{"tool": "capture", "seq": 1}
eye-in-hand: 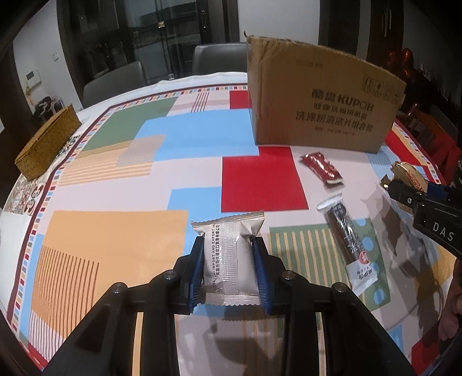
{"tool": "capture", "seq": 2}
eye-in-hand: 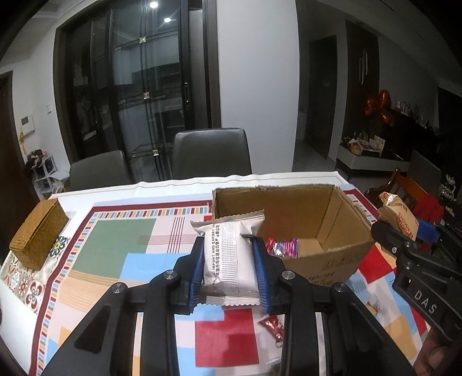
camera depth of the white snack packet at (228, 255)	9cm
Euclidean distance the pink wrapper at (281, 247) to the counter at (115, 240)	41cm
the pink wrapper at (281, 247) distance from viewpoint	33cm
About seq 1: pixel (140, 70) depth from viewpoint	56cm
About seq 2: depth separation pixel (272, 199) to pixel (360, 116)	150cm
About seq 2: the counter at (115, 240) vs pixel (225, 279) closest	pixel (225, 279)
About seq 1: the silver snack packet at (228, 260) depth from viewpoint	9cm
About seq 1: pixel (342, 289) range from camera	6cm
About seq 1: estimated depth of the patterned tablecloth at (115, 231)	18cm
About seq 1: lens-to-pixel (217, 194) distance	20cm
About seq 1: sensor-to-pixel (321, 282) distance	13cm
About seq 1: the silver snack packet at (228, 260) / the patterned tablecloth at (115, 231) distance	16cm
